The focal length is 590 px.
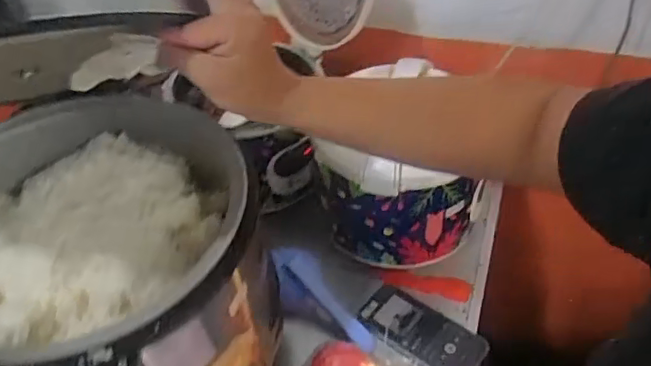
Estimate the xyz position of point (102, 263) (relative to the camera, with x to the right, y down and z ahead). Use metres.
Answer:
(-0.223, 0.080, 0.576)

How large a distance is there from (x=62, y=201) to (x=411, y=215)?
43.7 cm

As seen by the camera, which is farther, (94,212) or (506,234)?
(506,234)

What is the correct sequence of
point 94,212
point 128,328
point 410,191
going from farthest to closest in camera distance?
point 410,191, point 94,212, point 128,328

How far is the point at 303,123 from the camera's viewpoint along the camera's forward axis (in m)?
0.492

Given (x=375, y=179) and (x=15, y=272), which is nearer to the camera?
(x=15, y=272)

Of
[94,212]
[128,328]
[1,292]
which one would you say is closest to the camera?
[128,328]

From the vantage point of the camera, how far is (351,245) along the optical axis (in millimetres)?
880

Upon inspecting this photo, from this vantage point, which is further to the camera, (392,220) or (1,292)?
(392,220)

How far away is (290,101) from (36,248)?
0.325 m

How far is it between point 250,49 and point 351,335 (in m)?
0.473

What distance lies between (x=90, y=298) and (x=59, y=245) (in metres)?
0.080

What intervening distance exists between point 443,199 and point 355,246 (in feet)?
0.500

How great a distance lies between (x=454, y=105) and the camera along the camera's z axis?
1.625 ft

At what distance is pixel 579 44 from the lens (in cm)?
95.6

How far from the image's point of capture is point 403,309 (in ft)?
2.735

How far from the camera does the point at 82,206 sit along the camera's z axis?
63.4cm

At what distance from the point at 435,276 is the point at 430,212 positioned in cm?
13.4

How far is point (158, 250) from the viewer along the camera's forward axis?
1.970 feet

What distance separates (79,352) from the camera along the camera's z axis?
46.1 centimetres

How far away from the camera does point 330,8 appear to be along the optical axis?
0.946 m

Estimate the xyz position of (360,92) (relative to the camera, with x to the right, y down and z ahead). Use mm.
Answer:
(29, -77, 495)

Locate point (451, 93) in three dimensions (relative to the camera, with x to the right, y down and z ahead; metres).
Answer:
(0.105, -0.075, 0.495)
